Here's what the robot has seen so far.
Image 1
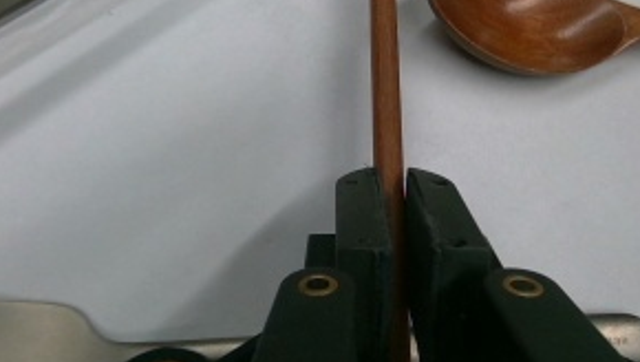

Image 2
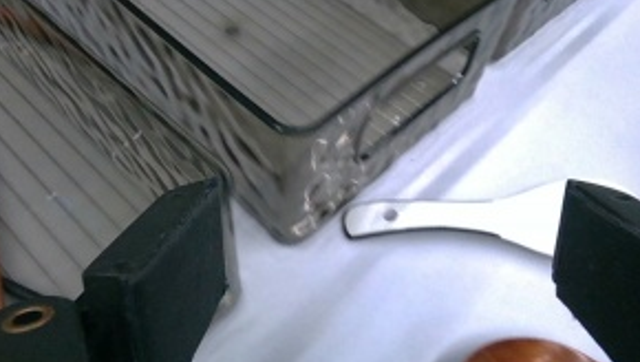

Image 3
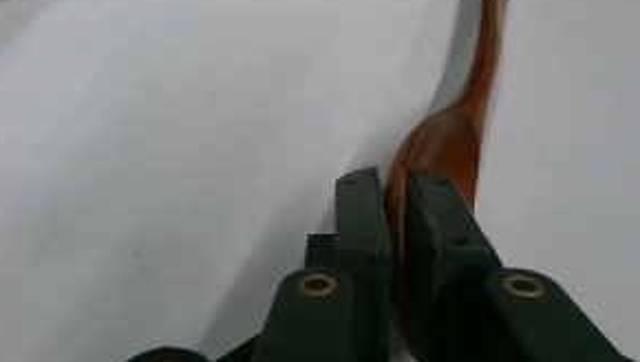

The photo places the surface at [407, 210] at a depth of 4.1 inches.
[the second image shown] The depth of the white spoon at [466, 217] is 8.3 inches.
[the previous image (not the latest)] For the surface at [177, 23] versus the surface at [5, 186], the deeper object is the surface at [177, 23].
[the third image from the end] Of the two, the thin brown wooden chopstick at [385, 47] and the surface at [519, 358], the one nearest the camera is the surface at [519, 358].
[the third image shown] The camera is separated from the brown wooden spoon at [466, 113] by 5.5 inches.
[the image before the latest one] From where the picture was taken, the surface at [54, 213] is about 8.3 inches away.
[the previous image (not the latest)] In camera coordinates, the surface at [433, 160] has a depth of 9.6 inches.
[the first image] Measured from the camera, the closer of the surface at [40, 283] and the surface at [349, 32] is the surface at [40, 283].
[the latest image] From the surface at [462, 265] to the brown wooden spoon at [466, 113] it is 2.9 inches.
